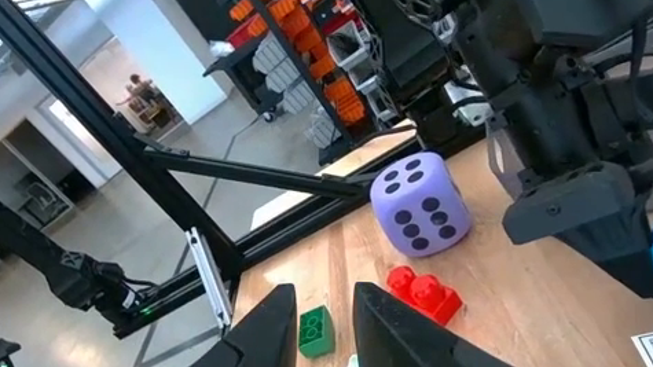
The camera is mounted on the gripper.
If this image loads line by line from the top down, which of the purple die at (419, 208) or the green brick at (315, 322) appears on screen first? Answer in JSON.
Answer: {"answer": "the purple die"}
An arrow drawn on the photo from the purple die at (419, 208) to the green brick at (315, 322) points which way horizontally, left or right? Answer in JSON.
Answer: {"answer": "left"}
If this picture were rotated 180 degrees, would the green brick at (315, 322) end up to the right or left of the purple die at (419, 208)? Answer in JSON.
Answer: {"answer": "right"}
